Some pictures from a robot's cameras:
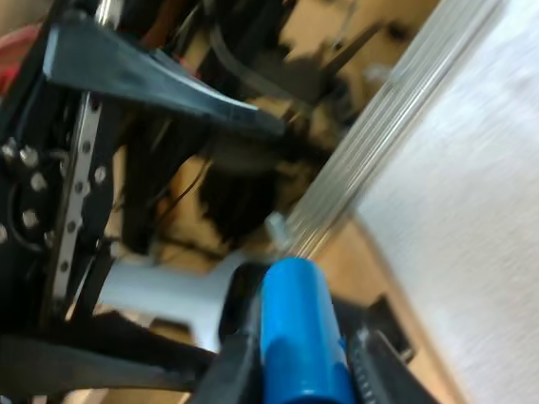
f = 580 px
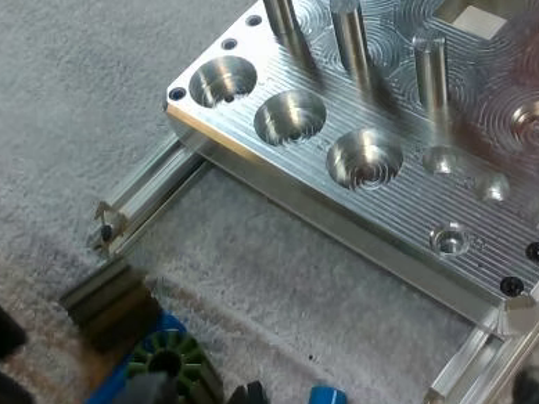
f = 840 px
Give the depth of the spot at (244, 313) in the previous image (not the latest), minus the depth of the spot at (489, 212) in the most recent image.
76 mm

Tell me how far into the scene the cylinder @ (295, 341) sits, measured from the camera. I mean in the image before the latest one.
about 111 mm

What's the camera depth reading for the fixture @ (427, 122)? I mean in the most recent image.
about 440 mm

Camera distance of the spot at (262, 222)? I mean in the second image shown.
about 490 mm

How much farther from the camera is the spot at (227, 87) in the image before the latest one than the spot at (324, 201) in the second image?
732 mm

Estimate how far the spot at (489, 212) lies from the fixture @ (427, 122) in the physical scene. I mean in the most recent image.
about 64 mm

